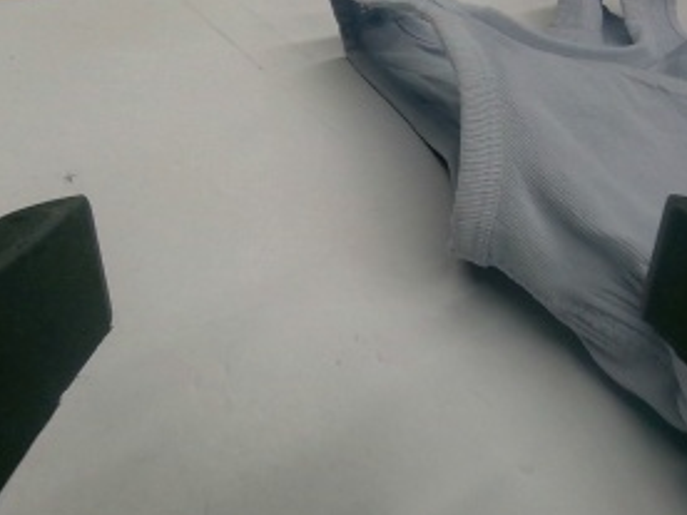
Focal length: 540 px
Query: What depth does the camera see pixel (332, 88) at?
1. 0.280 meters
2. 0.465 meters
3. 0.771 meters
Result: 1
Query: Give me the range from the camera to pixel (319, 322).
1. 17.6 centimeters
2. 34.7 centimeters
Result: 1
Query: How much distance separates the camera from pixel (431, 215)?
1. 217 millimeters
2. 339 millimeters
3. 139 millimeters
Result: 1
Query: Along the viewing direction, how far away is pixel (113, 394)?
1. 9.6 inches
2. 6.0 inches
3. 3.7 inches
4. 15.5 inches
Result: 2
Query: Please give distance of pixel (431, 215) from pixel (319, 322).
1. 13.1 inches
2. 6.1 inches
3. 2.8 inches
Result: 3
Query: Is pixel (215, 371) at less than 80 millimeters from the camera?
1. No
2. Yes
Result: 1
